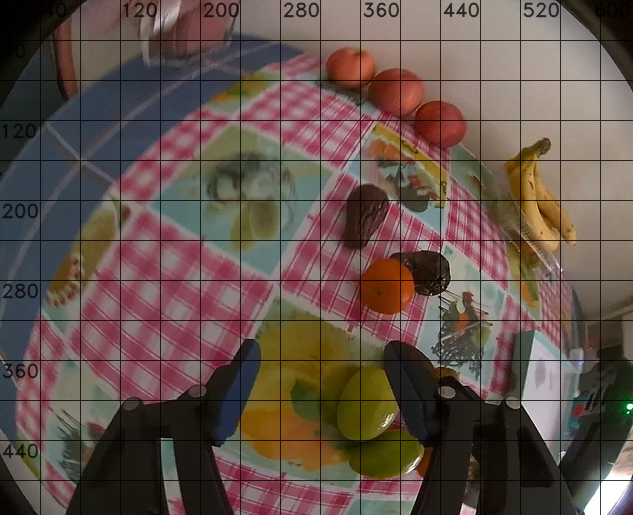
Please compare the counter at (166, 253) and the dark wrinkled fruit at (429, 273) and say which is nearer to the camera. the counter
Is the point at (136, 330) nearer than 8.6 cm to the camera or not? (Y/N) N
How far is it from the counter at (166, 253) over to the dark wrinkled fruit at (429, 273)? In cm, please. around 19.6 cm
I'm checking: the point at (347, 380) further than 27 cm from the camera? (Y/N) N
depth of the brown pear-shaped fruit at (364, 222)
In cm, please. around 17.5 cm
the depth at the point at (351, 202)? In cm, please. around 18.1 cm
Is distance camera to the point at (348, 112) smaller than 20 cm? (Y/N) N
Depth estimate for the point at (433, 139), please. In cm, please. around 27.4 cm
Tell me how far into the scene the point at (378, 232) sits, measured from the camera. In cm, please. around 20.4 cm
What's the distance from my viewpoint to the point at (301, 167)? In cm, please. around 19.7 cm
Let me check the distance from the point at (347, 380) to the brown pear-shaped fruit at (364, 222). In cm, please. around 11.5 cm
